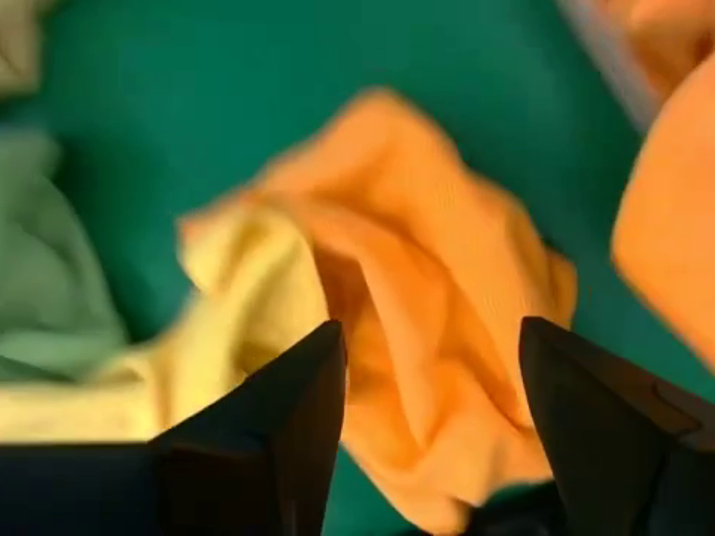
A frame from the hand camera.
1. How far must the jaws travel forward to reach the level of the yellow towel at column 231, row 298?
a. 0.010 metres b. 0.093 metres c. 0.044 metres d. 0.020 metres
b. 0.093 metres
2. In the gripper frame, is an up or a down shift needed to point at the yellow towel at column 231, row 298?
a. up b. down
b. down
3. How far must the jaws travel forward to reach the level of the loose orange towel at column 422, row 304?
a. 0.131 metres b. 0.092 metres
b. 0.092 metres
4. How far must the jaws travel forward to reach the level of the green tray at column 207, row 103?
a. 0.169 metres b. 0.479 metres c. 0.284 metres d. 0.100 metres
a. 0.169 metres
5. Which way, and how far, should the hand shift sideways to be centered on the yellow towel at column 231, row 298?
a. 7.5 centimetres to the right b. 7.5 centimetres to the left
b. 7.5 centimetres to the left
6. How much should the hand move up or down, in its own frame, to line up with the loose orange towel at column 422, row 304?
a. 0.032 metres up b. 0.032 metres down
b. 0.032 metres down
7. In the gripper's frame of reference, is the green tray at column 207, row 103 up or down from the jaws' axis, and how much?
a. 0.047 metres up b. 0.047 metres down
a. 0.047 metres up
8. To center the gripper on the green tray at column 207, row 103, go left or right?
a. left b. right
a. left
